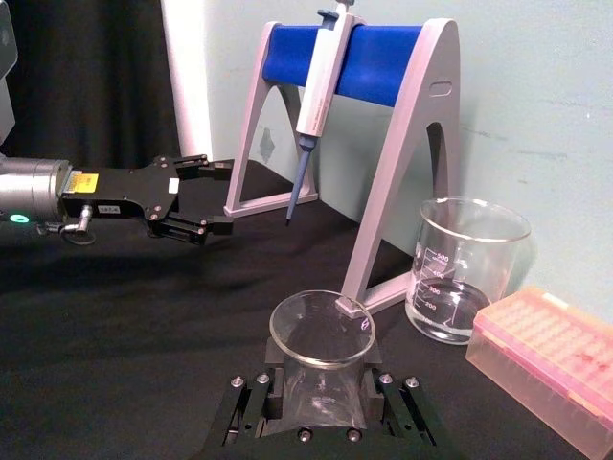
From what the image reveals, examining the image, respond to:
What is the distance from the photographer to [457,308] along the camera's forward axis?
0.341 meters

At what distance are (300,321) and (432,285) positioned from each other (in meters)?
0.220

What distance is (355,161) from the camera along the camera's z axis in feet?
1.853

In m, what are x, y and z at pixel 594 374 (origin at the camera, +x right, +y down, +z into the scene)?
(0.206, 0.102, 0.265)

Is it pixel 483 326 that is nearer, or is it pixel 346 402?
pixel 346 402

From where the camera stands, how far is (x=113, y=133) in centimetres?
90.8

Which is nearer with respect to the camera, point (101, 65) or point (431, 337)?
point (431, 337)

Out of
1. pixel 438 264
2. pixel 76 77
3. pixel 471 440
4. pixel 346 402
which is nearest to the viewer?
pixel 346 402

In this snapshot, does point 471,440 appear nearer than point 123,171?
Yes

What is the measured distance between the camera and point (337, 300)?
0.528ft

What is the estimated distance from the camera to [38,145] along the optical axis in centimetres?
84.8

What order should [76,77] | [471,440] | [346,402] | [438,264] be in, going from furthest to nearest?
1. [76,77]
2. [438,264]
3. [471,440]
4. [346,402]

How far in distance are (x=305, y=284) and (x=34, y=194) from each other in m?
0.273

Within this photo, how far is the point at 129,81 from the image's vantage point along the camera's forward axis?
89.4cm

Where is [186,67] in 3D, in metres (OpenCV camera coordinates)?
(-0.301, -0.415, 0.957)

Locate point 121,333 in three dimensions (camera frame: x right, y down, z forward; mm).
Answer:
(-172, 97, 353)

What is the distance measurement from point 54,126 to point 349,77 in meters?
0.774

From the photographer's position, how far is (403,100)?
0.313 meters

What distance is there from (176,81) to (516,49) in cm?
83.9

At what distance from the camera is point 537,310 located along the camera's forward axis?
1.068 feet

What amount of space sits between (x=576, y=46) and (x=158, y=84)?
88.2 centimetres

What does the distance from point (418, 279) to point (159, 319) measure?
25.6 cm

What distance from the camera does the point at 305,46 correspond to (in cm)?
43.9
